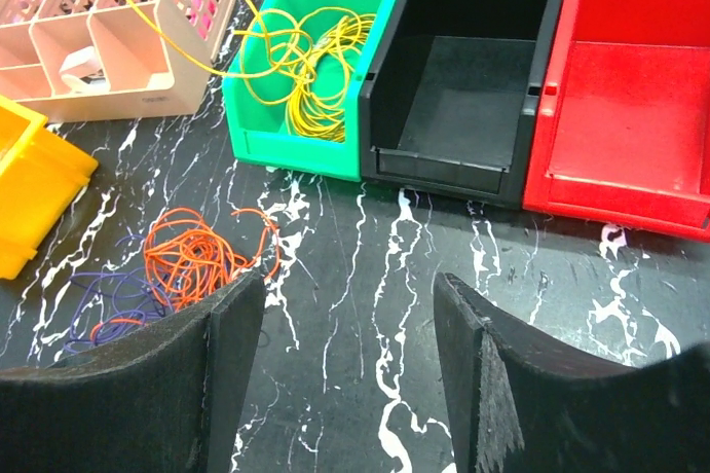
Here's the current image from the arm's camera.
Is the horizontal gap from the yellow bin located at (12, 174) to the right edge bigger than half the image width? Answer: yes
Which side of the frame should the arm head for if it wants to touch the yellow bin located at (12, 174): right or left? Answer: left
